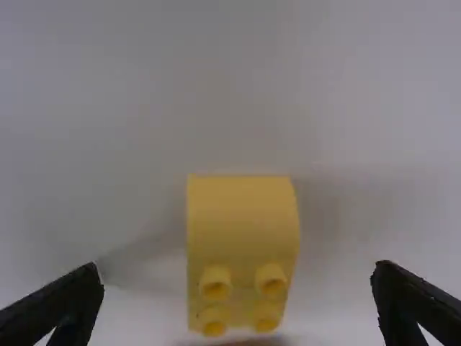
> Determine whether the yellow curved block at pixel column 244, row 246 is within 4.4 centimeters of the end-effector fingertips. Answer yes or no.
Yes.
